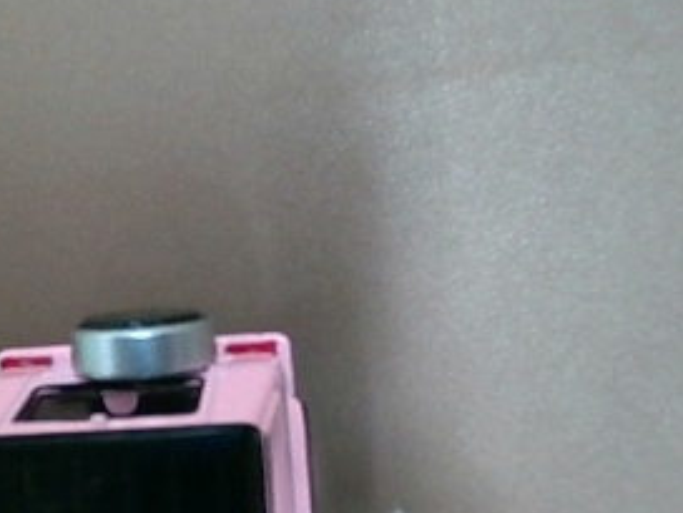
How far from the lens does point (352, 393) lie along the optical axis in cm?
17.3

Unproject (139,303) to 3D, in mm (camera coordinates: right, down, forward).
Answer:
(-36, 8, 170)

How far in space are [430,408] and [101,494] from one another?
2.87 inches

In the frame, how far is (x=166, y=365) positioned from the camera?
13.3 centimetres

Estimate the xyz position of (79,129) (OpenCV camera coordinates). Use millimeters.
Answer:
(-46, -22, 168)

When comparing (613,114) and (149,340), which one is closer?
(149,340)

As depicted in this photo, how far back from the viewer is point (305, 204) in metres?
0.171

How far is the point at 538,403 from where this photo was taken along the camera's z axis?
0.175 meters

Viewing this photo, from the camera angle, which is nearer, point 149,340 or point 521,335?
point 149,340

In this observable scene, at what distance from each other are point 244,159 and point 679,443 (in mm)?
92

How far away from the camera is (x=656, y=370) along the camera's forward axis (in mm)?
176

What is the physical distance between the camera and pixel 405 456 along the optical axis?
0.572ft

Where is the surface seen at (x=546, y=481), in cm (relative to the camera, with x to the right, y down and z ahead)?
(3.6, 4.0, 17.6)

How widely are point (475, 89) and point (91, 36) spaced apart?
0.218 feet

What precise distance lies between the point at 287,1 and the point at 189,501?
9.0 cm

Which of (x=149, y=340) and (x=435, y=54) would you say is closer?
(x=149, y=340)

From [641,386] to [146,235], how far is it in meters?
0.091

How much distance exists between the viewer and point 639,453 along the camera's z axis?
0.580ft

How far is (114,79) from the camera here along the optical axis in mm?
168

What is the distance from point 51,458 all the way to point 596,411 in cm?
10.0

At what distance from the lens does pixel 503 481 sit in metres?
0.176
